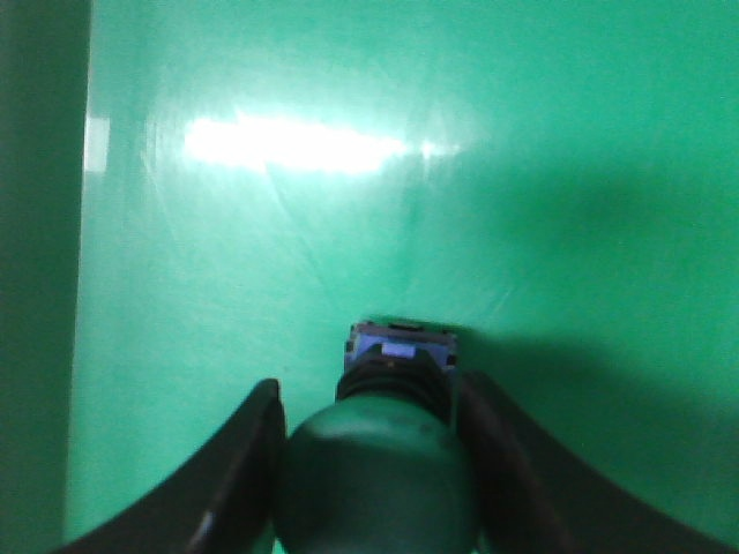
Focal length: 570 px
> Looking at this photo, what's the depth of pixel (x=524, y=455)? Answer in centimetres.
8.2 centimetres
> Looking at this photo, what's the depth of pixel (x=47, y=223)? Answer in centimetres.
17.8 centimetres
> Looking at this photo, what's the depth of pixel (x=522, y=423)? Answer in centimetres.
9.2 centimetres
> Looking at this photo, what's the depth of pixel (x=90, y=293)? Answer in centimetres.
18.7 centimetres
> Looking at this photo, what's the depth of pixel (x=46, y=275)? Answer in centimetres.
18.1 centimetres
> Looking at this photo, what's the depth of pixel (x=260, y=407)? Answer in centimetres.
9.8 centimetres
> What's the camera depth reading for pixel (x=409, y=418)? Answer in centimetres.
10.6 centimetres
